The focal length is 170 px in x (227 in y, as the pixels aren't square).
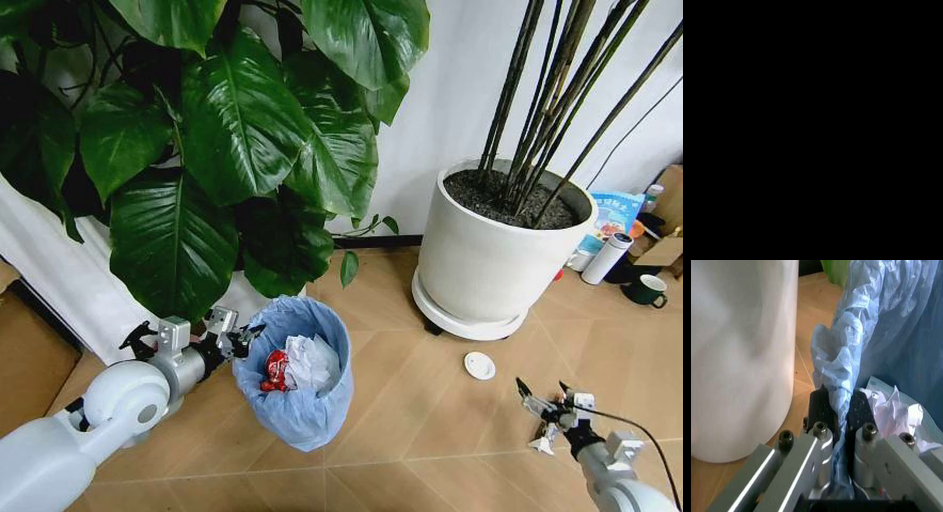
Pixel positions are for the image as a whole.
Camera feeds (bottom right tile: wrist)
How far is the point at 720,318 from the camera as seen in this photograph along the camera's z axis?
188mm

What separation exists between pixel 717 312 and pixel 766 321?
0.064 m

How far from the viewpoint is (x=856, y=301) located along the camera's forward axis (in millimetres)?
123

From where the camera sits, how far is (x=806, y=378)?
0.566 meters

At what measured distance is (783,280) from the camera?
230 millimetres

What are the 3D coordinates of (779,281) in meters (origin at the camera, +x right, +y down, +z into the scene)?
(-0.049, -0.102, 0.223)

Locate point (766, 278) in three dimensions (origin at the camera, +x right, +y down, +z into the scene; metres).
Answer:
(-0.059, -0.096, 0.203)

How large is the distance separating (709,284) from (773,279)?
74mm

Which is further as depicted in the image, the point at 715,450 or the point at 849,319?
the point at 715,450

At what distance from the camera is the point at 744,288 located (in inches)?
7.38

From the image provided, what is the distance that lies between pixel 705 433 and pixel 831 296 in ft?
2.133

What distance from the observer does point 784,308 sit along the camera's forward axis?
262 millimetres

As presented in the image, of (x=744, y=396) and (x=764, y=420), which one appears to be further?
(x=764, y=420)

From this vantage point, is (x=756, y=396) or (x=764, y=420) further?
(x=764, y=420)

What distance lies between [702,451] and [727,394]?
0.181 metres

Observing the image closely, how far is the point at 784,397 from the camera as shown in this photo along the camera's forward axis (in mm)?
421

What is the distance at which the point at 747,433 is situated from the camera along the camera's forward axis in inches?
14.43
